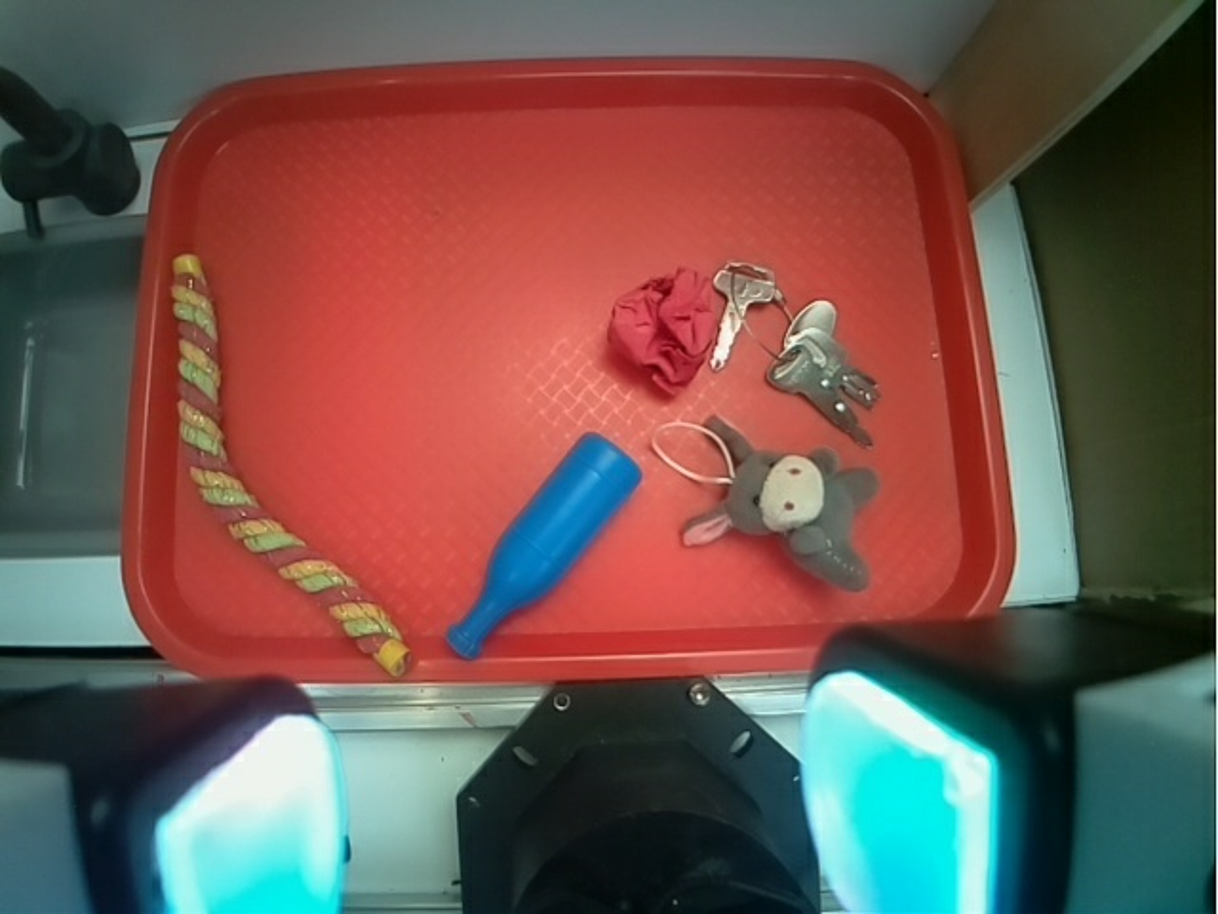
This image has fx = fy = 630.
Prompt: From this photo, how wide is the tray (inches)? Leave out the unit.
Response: 15.7

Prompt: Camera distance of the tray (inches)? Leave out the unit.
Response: 12.0

